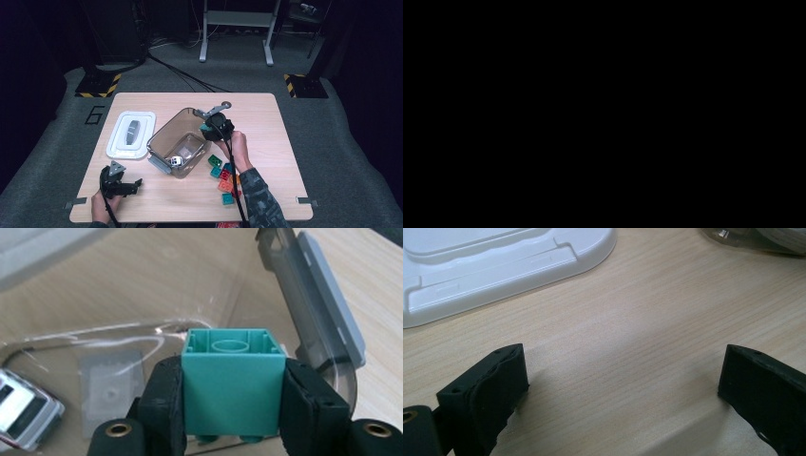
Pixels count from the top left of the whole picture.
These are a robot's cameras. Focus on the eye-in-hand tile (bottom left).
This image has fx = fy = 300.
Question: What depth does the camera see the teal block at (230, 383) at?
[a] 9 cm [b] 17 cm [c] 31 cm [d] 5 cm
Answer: a

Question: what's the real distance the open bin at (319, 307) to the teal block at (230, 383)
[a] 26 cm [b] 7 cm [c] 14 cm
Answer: b

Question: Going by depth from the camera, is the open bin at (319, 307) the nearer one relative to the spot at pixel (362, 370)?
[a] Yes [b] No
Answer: a

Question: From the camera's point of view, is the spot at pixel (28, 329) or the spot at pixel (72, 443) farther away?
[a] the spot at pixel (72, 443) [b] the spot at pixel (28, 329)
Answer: b

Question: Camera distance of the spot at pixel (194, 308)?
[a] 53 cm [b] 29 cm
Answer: b

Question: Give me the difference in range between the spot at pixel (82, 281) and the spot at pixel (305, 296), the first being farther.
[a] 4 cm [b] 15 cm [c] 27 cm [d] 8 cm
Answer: b

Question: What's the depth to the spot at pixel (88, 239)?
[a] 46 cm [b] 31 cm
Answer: b

